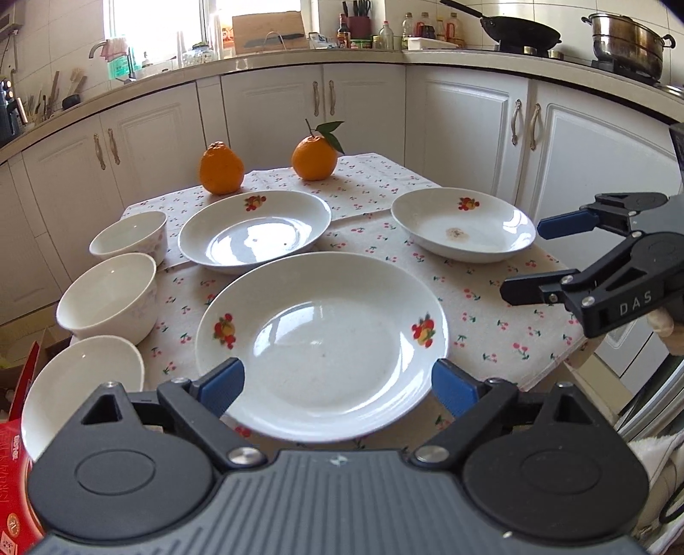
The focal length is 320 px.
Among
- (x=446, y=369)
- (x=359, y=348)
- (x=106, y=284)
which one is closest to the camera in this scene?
(x=446, y=369)

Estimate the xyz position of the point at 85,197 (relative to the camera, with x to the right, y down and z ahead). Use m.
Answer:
(-0.948, -0.338, 0.878)

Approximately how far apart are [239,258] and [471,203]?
321mm

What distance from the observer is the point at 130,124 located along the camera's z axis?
0.824 m

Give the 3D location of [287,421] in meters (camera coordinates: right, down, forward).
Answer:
(-0.032, 0.081, 0.180)

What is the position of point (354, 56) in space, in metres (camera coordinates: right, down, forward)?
(0.057, -0.867, 0.966)

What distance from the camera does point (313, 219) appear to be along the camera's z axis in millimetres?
384

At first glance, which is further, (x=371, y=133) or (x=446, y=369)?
(x=371, y=133)

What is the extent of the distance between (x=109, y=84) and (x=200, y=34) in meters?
0.500

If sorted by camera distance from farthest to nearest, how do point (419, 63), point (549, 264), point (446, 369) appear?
point (419, 63) > point (549, 264) > point (446, 369)

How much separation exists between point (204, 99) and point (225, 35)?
0.585 m

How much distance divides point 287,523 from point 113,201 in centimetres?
128.6

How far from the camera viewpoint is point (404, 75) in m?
1.111

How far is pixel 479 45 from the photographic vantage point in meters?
1.142

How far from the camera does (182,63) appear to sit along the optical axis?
41.56 inches

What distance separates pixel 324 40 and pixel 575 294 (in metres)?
1.683

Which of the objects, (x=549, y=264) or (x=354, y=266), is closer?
(x=354, y=266)

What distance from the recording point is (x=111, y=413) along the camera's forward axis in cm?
7.5

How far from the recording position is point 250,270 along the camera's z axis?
297 millimetres

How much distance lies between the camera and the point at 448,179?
114.5 cm

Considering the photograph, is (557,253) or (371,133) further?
(371,133)

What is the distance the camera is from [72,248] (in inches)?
37.25

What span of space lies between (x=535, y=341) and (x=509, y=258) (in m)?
0.133
